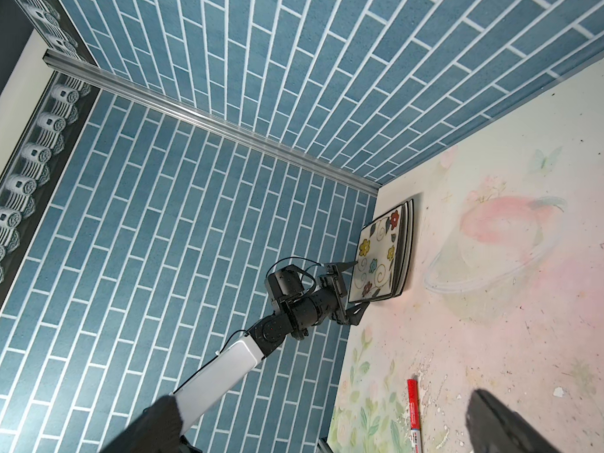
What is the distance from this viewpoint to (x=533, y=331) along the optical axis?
0.354m

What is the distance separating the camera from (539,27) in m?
0.397

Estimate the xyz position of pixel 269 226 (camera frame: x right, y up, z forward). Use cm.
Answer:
(-9.4, -0.4, 88.6)

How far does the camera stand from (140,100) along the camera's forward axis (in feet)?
2.779

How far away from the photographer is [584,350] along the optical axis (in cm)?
29.7

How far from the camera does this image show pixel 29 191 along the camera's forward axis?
75.5 centimetres

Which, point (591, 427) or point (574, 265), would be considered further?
point (574, 265)

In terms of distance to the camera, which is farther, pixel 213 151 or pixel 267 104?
pixel 213 151

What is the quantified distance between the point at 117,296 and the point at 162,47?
0.556 metres

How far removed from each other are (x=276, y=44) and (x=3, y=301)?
2.629 feet

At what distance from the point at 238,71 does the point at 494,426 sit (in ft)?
2.360

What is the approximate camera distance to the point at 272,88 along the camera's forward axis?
68.7 cm

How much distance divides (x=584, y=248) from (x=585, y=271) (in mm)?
27

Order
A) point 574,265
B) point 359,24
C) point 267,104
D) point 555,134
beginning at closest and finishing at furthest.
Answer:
1. point 574,265
2. point 555,134
3. point 359,24
4. point 267,104

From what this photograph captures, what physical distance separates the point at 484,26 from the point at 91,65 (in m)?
0.900

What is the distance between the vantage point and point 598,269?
0.308 m

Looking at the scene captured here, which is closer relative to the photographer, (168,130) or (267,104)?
(267,104)

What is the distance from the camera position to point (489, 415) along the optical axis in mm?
74

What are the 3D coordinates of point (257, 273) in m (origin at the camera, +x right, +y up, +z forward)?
(-0.125, -0.129, 0.856)

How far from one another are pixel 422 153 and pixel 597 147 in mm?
406

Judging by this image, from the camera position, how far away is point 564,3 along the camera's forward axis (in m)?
0.363

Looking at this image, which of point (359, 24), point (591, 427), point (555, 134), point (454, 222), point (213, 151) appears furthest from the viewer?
point (213, 151)

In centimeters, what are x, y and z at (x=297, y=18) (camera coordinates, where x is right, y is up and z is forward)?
(-0.5, 31.9, 50.1)
